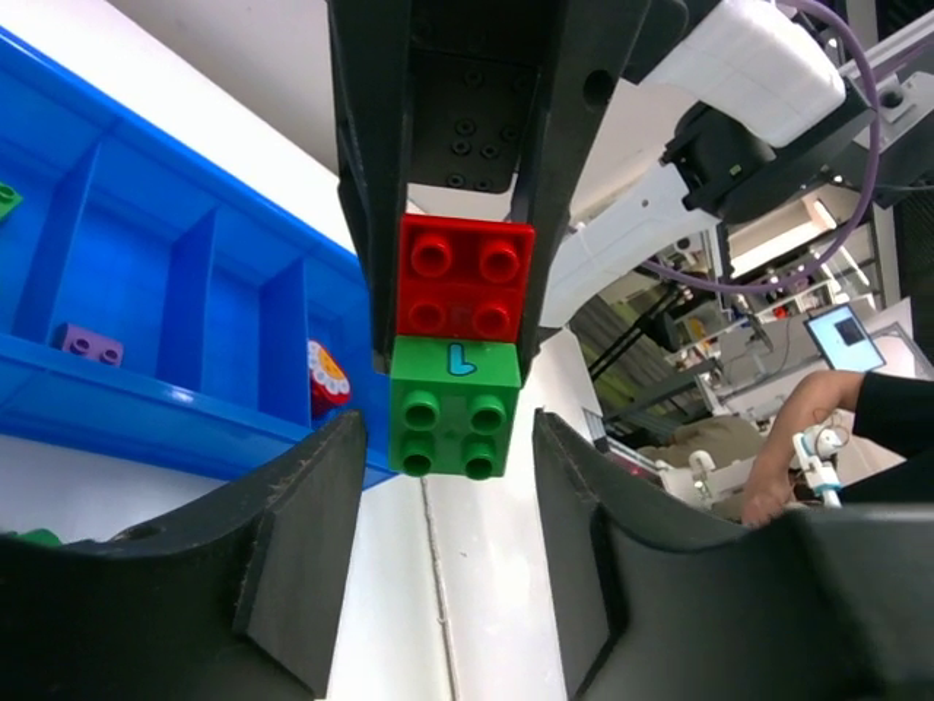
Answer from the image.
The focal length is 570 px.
distance from fingertips to the green lego @ (456, 387)?
Options: 16mm | 30mm
Answer: 16mm
left/right distance from the fingertips to the red lego @ (461, 266)
(Unit: millimetres)
Answer: Right 4mm
How much farther forward along the gripper's axis is the red lego @ (461, 266) than the fingertips?
Options: 158mm | 87mm | 48mm | 26mm
Answer: 26mm
